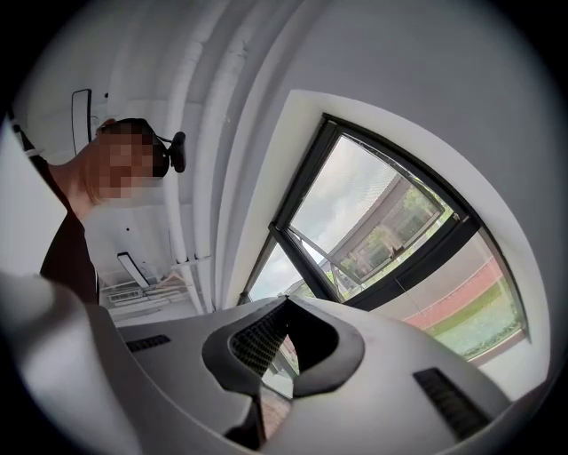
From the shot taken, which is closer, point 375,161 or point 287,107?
point 287,107

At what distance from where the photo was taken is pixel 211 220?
1.093 m

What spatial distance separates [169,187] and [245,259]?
94.8 centimetres

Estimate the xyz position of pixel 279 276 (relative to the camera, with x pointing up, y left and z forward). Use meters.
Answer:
(-0.514, 0.075, 1.436)

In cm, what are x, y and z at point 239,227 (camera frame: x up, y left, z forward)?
(2.7, 36.9, 102.2)

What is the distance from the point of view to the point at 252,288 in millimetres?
2014

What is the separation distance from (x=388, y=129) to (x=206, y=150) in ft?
2.852

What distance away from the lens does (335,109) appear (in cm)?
47.7

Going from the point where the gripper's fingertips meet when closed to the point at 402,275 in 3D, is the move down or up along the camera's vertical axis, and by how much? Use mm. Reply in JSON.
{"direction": "down", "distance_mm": 156}

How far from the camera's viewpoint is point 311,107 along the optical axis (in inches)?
21.85

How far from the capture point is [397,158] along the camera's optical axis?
439 mm

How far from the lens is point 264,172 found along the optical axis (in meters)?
0.725

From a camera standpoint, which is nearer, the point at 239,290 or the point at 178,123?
the point at 178,123

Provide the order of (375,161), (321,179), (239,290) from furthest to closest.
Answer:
1. (239,290)
2. (321,179)
3. (375,161)

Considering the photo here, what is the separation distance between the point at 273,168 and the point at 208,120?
445mm

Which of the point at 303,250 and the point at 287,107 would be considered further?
the point at 303,250

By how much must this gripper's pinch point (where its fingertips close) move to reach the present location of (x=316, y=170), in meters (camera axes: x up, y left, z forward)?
(0.430, -0.198, 0.677)

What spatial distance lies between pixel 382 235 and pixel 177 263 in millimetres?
1778

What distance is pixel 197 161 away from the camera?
645 mm

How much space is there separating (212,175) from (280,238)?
661 mm

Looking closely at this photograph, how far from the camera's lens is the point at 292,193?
0.907m

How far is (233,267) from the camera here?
4.322 ft

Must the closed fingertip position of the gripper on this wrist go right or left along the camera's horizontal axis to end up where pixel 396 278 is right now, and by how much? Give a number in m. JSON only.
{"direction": "right", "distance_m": 0.529}

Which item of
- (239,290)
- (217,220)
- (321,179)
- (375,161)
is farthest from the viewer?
(239,290)

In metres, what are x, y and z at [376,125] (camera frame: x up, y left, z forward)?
(0.407, -0.353, 0.380)

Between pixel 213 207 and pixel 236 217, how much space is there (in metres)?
0.210

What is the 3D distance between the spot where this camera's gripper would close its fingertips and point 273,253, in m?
1.324
